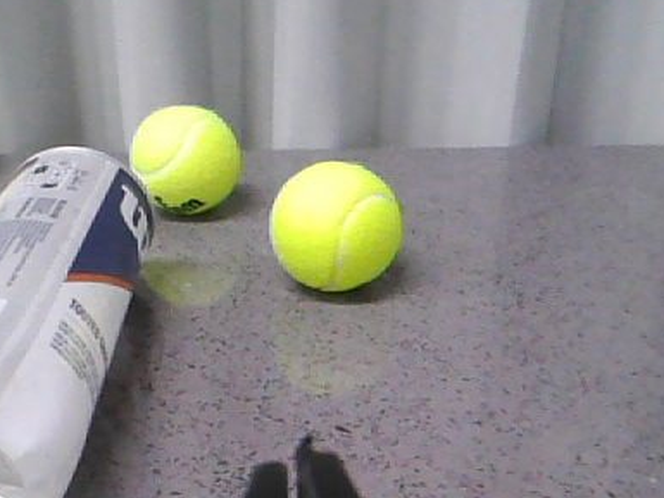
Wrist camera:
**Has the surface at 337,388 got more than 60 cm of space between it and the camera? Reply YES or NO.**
NO

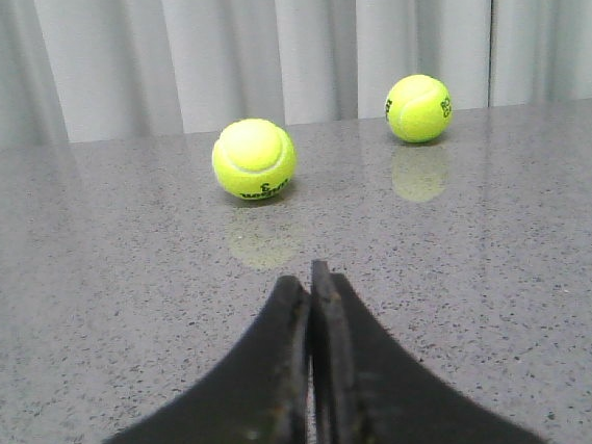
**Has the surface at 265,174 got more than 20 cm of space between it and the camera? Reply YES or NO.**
YES

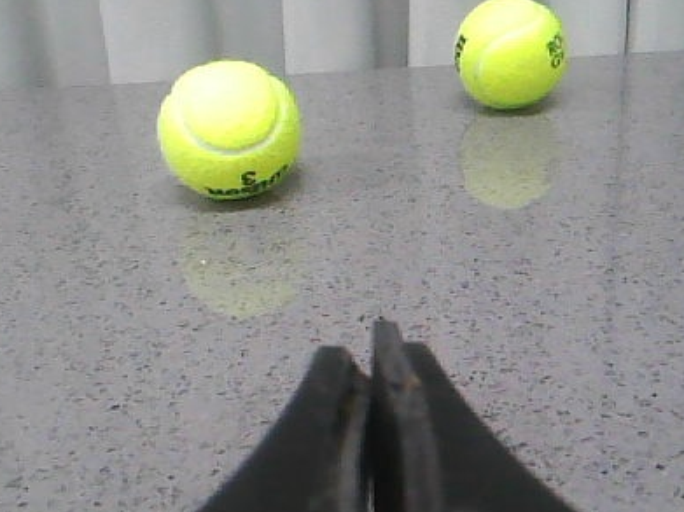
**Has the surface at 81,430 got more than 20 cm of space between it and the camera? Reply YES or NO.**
YES

